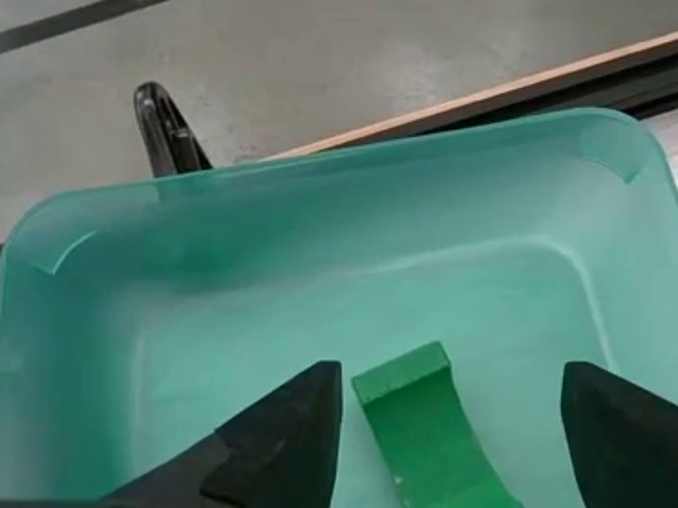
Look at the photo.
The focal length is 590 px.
the spot at pixel 432,81 depth (from camera): 52.1 inches
deeper object, the spot at pixel 35,22 vs the spot at pixel 216,483: the spot at pixel 35,22
the spot at pixel 121,408 depth estimate: 8.4 inches
closer to viewer the spot at pixel 677,463 vs the spot at pixel 41,318: the spot at pixel 677,463
lens-to-spot at pixel 677,424 distance: 2.8 inches
